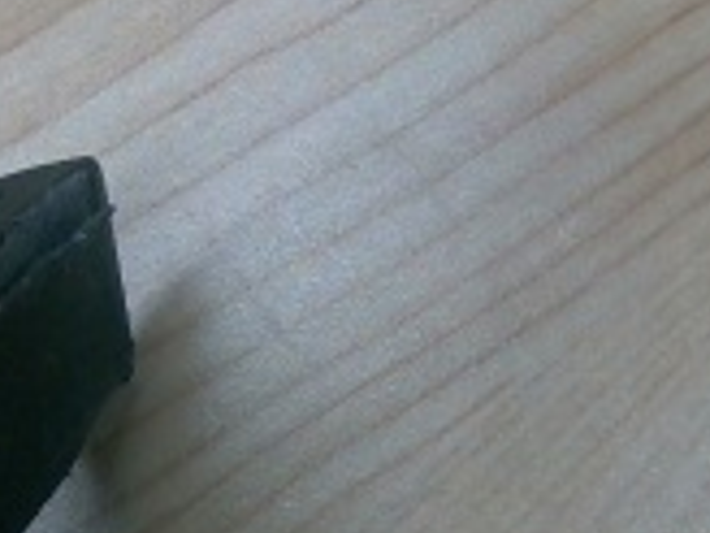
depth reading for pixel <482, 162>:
10 cm
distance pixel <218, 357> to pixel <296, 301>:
1 cm
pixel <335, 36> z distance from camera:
11 cm
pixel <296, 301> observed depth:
10 cm
